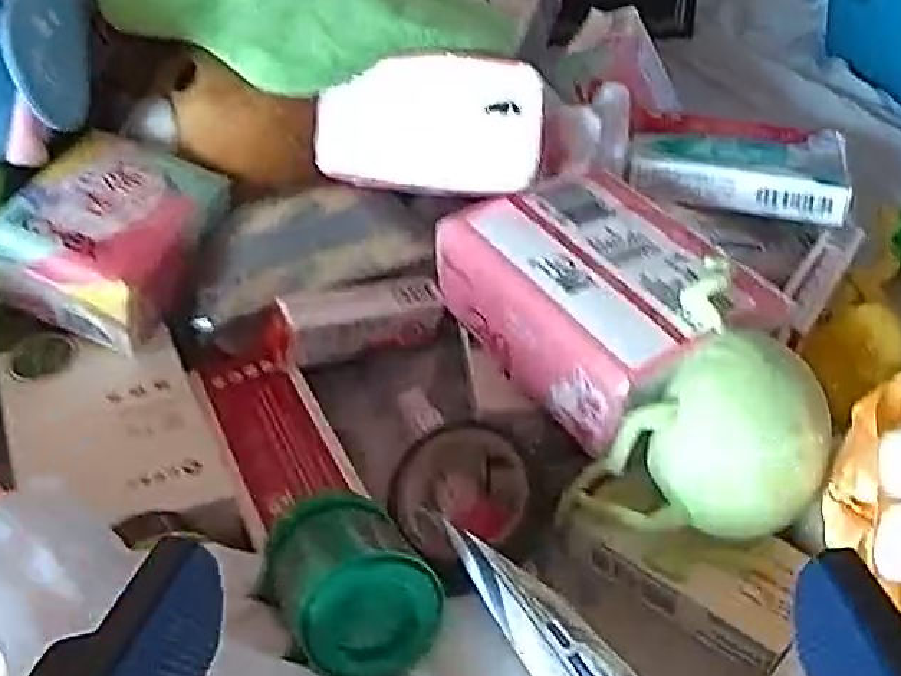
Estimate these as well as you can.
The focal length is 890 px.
- In normalised coordinates running from -1 at the left edge to +1 at the right edge, is the pale green ball's horizontal coordinate negative or positive?
- Positive
- If we keep only the pixel columns to the right of the pale green ball's center, is the green-capped bottle at 352,588's center kept?
- No
- If someone viewed this photo upside down, would the green-capped bottle at 352,588 look lower than the pale green ball to them?
- No
- Cropping away the upper part of the picture bit by bit, which of the pale green ball or the green-capped bottle at 352,588 is the last to remain?
- The green-capped bottle
